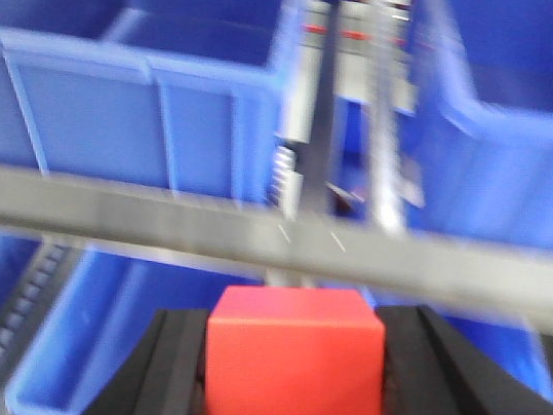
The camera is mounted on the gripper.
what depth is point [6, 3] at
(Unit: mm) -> 626 mm
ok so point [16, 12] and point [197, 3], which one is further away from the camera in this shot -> Point [197, 3]
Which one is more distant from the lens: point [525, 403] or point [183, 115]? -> Point [183, 115]
